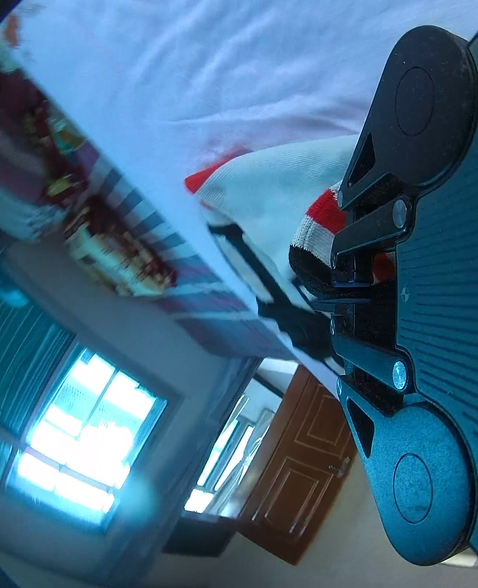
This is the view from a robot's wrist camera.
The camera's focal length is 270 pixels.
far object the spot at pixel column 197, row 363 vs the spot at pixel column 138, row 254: The spot at pixel column 197, row 363.
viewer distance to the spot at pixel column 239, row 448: 3.57 m.
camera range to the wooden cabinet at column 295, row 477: 1.96 m.
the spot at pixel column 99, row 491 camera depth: 1.28 m.
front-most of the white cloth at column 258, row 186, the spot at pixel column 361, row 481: The white cloth at column 258, row 186.
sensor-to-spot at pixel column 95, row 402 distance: 1.46 m.
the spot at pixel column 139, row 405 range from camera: 1.65 m.
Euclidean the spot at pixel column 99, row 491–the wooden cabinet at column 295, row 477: 1.58 m.
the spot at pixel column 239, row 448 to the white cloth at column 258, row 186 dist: 4.13 m.
